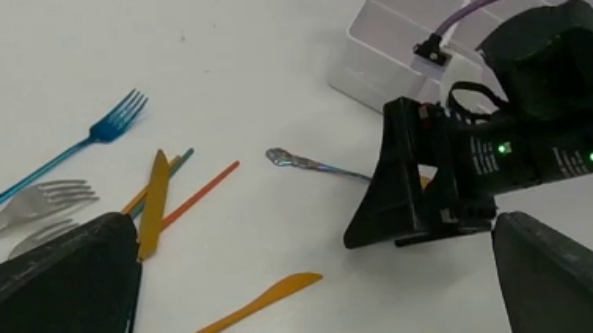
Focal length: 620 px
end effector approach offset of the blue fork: 301 mm.
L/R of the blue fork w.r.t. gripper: Left.
